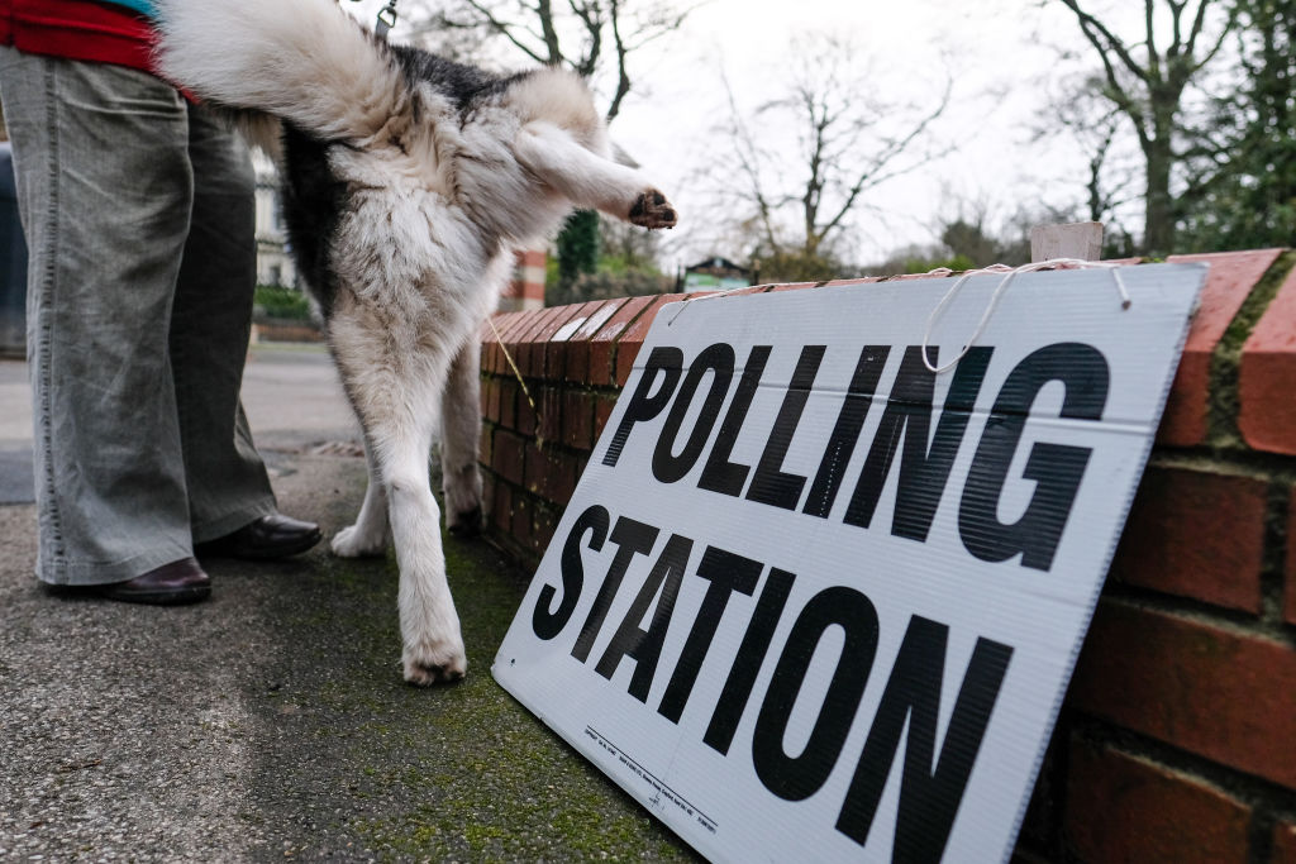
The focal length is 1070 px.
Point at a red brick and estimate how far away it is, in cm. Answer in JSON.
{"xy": [1208, 337], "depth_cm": 78.1}
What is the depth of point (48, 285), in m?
1.350
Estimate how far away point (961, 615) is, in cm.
80.6
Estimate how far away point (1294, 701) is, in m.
0.728
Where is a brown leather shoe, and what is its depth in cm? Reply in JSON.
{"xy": [263, 539], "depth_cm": 161.2}
